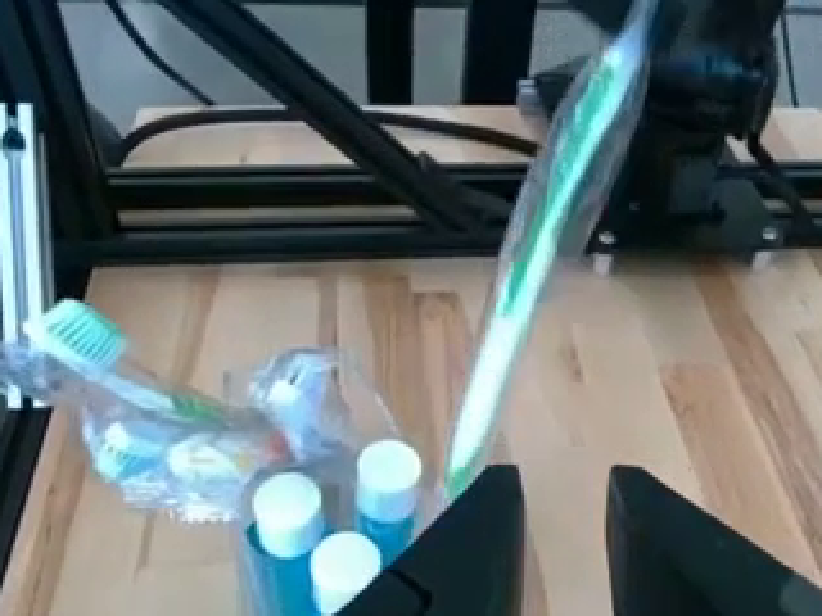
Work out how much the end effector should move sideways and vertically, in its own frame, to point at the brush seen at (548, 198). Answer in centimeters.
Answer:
right: 0.2 centimeters; up: 2.6 centimeters
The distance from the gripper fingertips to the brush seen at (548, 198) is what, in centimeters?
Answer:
8.1 centimeters
